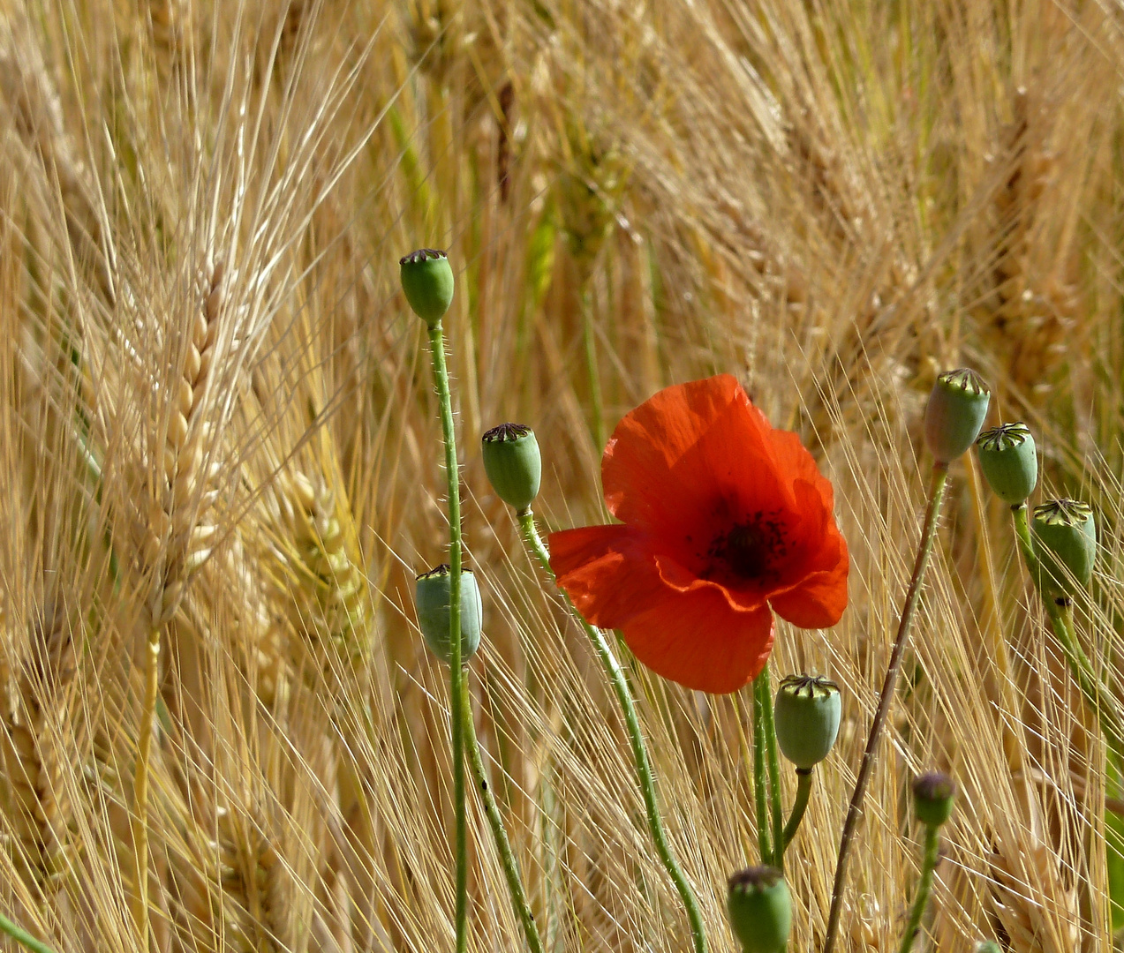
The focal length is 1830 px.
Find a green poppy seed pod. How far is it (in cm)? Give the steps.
Location: (807, 718)
Endpoints: (803, 769), (810, 676)
Apparent size = sqrt((810 - 803)^2 + (769 - 676)^2) = 93 px
Physical size ≈ 1.8 cm
Depth = focal length * physical size / apparent size = 1830 * 1.8 / 93 = 35.4 cm
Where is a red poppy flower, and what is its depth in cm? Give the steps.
Location: (705, 538)
Endpoints: (700, 689), (712, 378)
Apparent size = sqrt((712 - 700)^2 + (689 - 378)^2) = 311 px
Physical size ≈ 6.4 cm
Depth = focal length * physical size / apparent size = 1830 * 6.4 / 311 = 37.7 cm
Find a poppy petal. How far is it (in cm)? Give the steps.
Location: (691, 462)
Endpoints: (606, 498), (770, 431)
Apparent size = sqrt((770 - 606)^2 + (498 - 431)^2) = 177 px
Physical size ≈ 3.7 cm
Depth = focal length * physical size / apparent size = 1830 * 3.7 / 177 = 38.3 cm
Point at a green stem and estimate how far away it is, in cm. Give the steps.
Location: (773, 770)
Endpoints: (765, 662), (781, 871)
Apparent size = sqrt((781 - 765)^2 + (871 - 662)^2) = 210 px
Physical size ≈ 4.2 cm
Depth = focal length * physical size / apparent size = 1830 * 4.2 / 210 = 36.6 cm
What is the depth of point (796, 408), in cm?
58.3
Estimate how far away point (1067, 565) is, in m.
0.408
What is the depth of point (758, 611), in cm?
35.8
